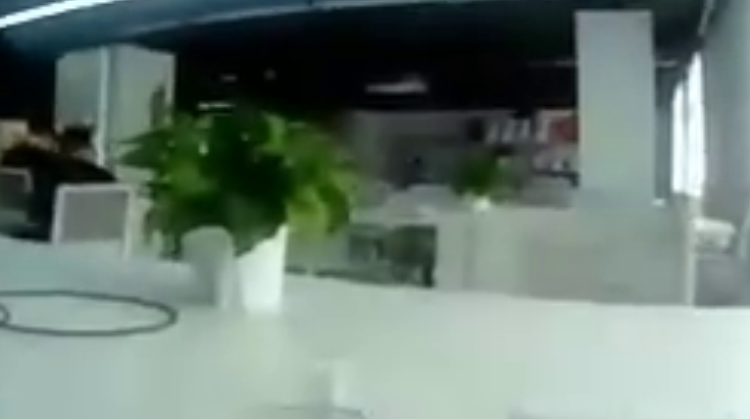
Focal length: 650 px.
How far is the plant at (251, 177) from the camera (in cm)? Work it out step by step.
True size ≈ 30.5 cm
Edges: (149, 191), (349, 165)
Size in pixels = sqrt((349 - 149)^2 + (191 - 165)^2) = 202 px
Depth = focal length * true size / size in pixels = 650 * 30.5 / 202 = 98.1 cm
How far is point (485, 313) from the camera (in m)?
1.035
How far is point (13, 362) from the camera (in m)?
0.622
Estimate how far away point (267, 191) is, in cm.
92.2
